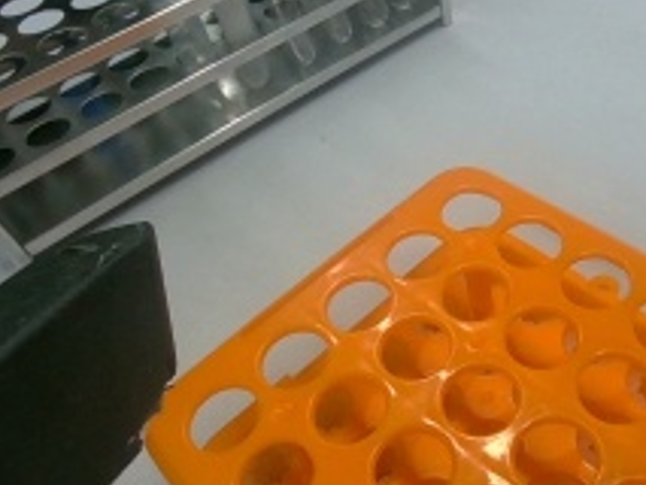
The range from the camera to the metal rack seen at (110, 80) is 30.5 centimetres.
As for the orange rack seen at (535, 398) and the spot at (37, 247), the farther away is the spot at (37, 247).
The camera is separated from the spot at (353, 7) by 33.3 centimetres.
